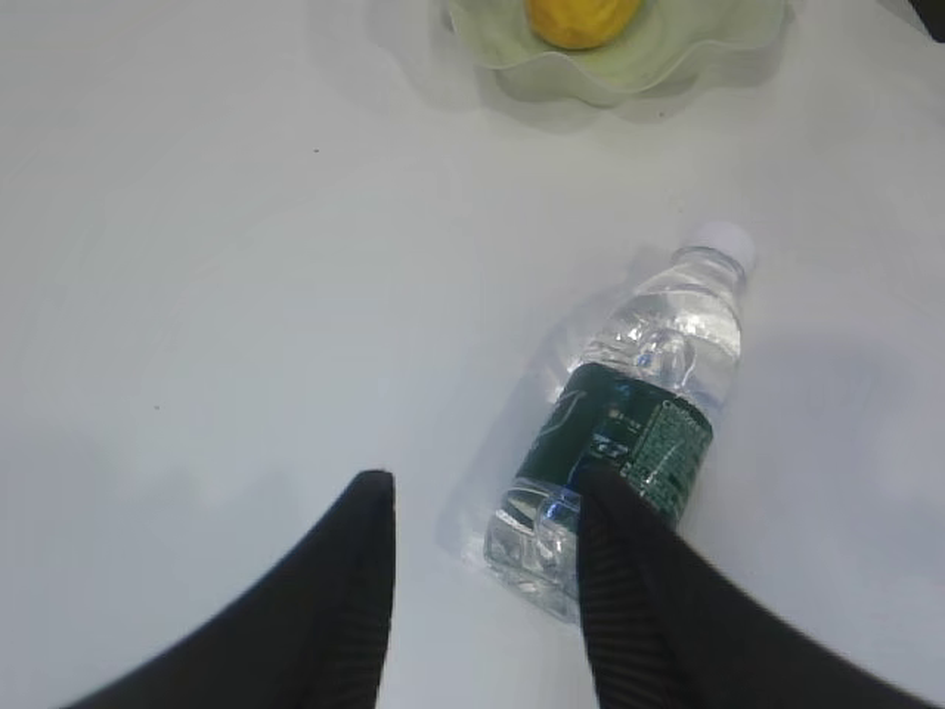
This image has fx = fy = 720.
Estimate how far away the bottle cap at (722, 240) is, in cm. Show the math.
Real size ≈ 2.7 cm
Edges: (698, 229), (755, 256)
Size in pixels = √((755 − 698)² + (256 − 229)²) = 63 px
Depth = focal length × real size ÷ size in pixels = 720 × 2.7 ÷ 63 = 30.9 cm
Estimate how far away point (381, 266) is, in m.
0.365
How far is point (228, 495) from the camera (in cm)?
31.1
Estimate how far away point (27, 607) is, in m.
0.291
